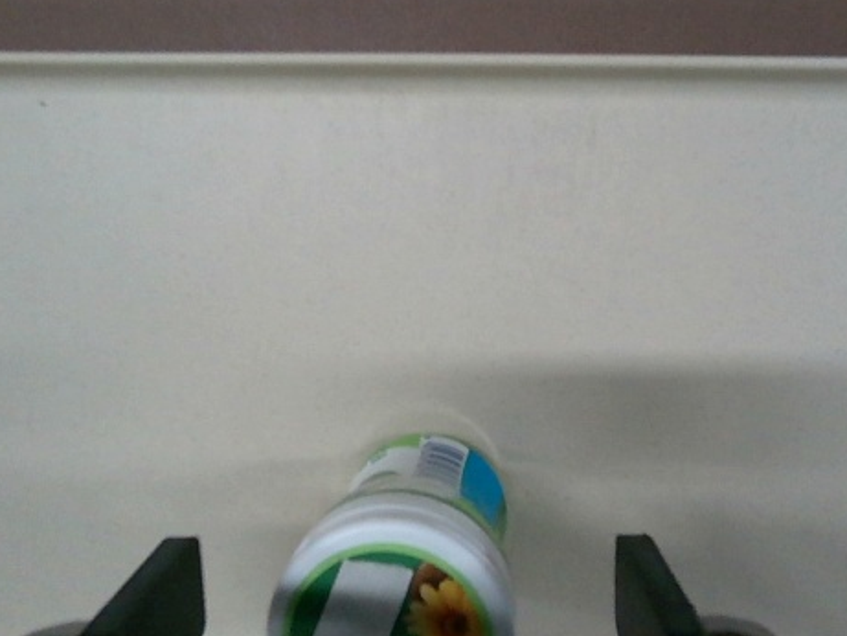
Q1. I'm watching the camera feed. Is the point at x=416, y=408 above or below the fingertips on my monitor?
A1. above

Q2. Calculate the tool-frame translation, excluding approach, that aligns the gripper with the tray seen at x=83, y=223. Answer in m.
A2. 0.118 meters to the left, 0.068 meters up

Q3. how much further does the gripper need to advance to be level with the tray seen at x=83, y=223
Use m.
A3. about 0.093 meters

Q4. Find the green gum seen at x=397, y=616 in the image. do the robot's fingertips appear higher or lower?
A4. higher

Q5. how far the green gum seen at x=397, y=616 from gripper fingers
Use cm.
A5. about 1.7 centimeters

